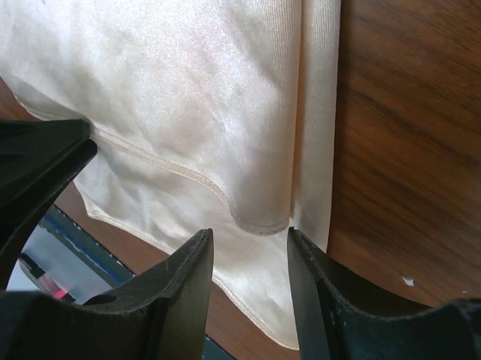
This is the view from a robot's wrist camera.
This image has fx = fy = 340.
Could you tell me how far to the left or right the cloth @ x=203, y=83 is from the fingers? Reply in plain English.
Just about 19 millimetres left.
How far in front of the end effector tip, along its axis, is the cloth? Reply in plain English.
About 42 millimetres.
